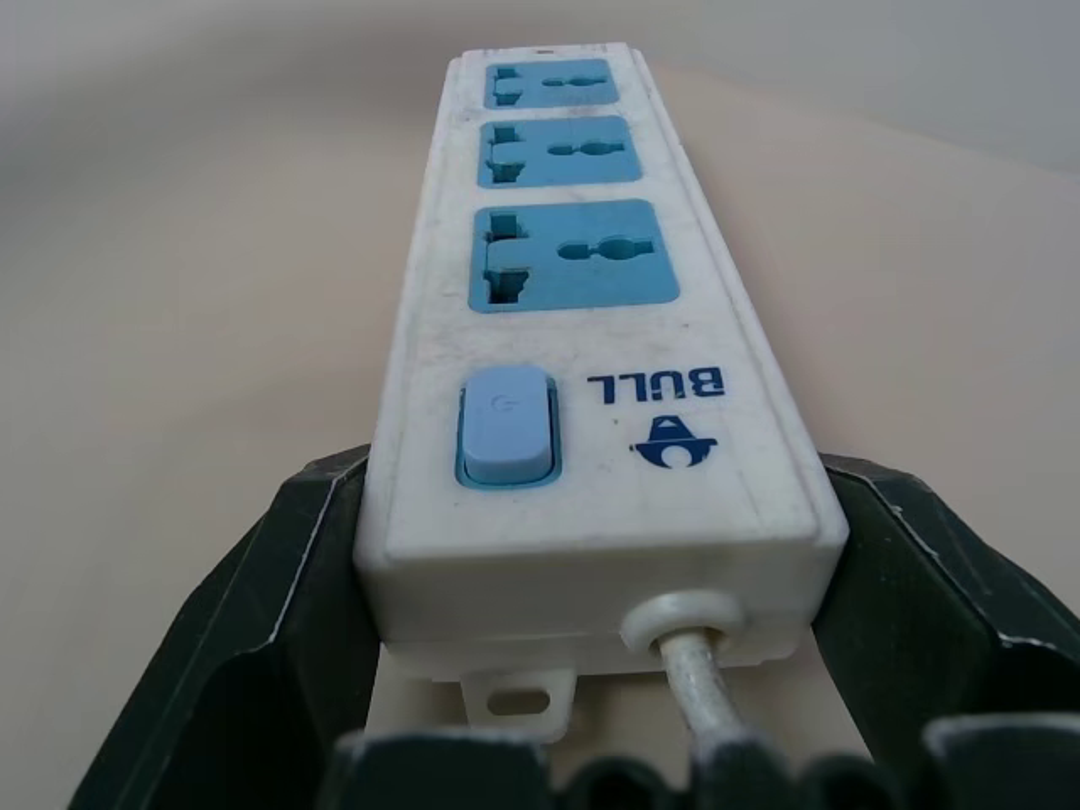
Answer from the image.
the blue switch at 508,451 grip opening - 1 centimetre
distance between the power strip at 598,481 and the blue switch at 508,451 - 1 centimetre
